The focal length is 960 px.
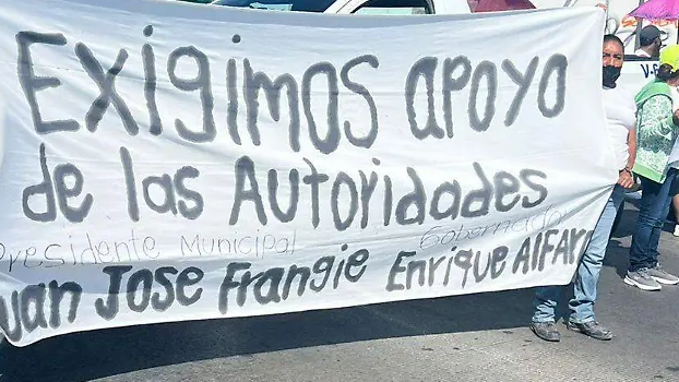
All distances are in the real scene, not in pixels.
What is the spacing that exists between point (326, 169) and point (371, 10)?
367 cm

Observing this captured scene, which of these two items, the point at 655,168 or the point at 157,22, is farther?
the point at 655,168

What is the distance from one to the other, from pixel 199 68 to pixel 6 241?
47.9 inches

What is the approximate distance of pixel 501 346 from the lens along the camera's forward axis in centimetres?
562

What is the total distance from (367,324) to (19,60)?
9.18ft

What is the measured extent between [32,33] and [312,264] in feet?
6.04

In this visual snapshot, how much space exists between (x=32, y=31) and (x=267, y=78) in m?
1.21

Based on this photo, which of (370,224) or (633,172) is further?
(633,172)

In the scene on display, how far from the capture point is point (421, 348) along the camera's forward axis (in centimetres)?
548

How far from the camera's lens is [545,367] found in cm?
532

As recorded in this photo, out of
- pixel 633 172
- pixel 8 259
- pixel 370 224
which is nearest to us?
pixel 8 259

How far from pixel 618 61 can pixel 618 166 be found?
24.5 inches

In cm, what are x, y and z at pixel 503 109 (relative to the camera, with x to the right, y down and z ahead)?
(90, -45, 547)

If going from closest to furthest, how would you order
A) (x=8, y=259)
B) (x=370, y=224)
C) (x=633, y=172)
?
(x=8, y=259) < (x=370, y=224) < (x=633, y=172)

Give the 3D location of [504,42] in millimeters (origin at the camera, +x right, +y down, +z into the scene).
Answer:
(896, -817, 5447)

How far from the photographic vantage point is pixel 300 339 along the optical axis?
5.46 m

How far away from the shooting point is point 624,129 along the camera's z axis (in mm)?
5923

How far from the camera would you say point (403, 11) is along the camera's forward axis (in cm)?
845

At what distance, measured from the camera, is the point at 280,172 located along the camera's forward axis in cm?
473

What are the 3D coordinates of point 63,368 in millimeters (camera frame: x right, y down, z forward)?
(-1400, 905, 4745)

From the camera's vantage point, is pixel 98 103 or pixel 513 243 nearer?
pixel 98 103

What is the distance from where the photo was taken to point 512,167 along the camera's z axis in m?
5.48

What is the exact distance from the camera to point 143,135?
4302 millimetres
